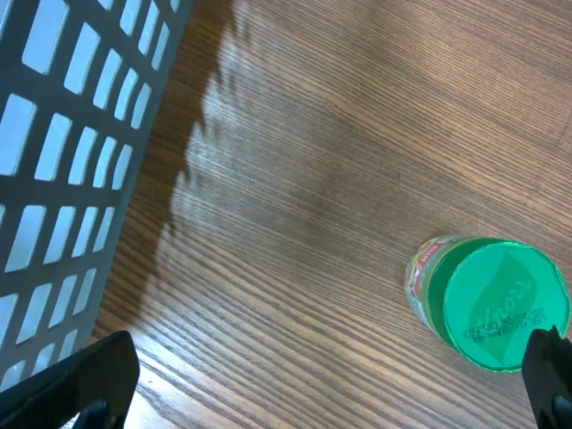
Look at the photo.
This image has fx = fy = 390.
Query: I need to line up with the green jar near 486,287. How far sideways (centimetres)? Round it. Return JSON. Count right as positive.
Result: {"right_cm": 8}
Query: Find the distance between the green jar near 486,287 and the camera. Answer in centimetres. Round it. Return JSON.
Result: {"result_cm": 19}
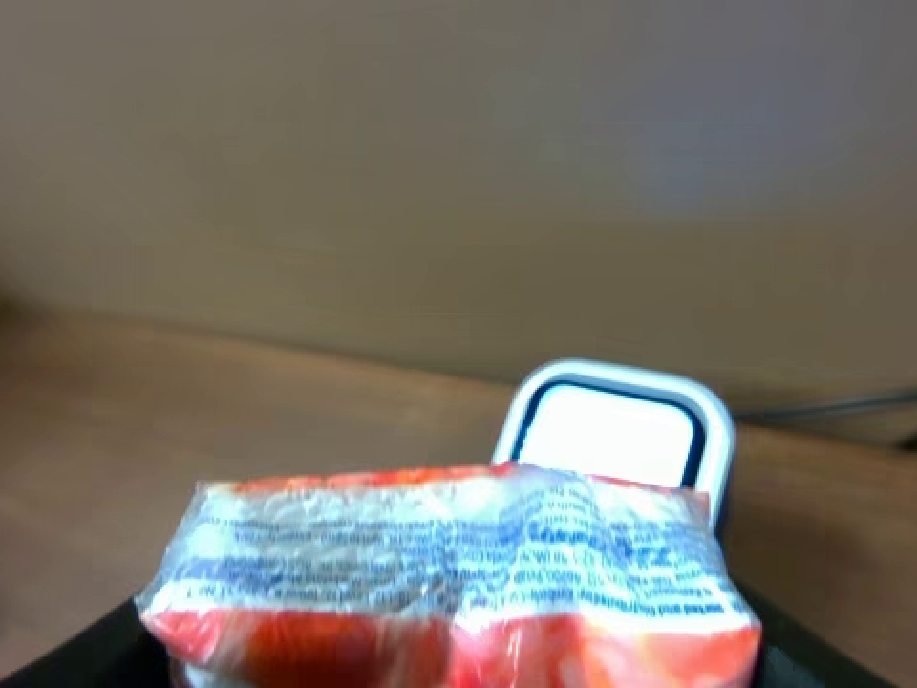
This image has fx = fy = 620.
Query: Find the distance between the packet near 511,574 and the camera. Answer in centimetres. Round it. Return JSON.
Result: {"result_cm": 6}
